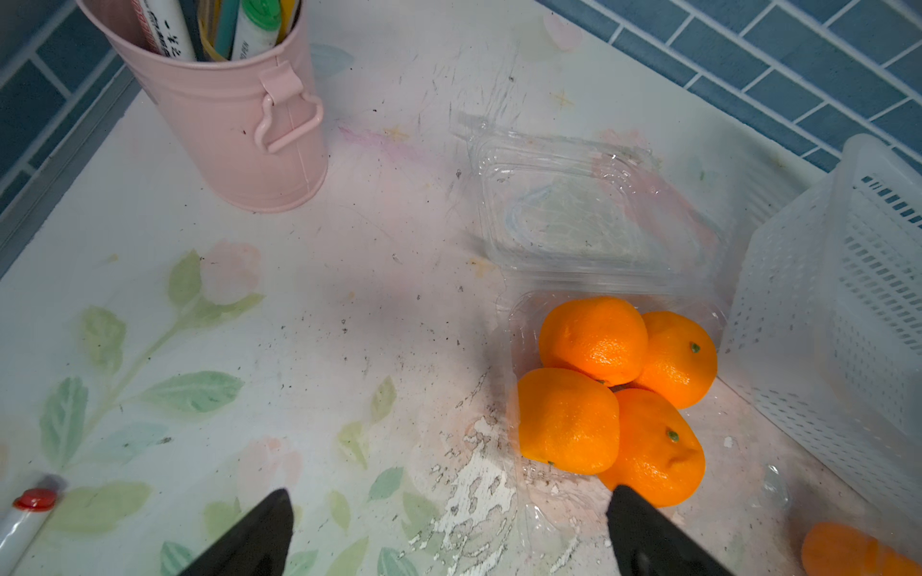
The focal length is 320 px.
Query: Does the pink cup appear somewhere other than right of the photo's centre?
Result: yes
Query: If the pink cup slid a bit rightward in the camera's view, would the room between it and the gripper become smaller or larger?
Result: smaller
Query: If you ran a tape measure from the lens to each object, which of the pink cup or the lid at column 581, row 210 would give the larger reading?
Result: the lid
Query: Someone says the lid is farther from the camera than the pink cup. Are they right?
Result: yes
